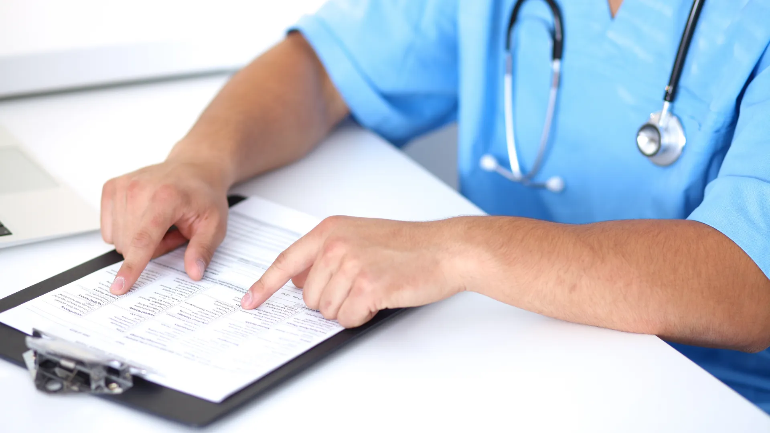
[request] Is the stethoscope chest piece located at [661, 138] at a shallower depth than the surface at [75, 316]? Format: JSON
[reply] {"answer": false}
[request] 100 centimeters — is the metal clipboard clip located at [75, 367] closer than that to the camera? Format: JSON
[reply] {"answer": true}
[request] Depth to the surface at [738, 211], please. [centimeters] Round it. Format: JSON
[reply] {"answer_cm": 94}
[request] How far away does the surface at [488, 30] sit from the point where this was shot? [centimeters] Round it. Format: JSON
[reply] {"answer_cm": 126}
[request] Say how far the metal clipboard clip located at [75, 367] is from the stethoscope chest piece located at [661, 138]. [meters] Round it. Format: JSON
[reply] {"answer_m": 0.64}
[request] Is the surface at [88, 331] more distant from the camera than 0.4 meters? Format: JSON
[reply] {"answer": true}
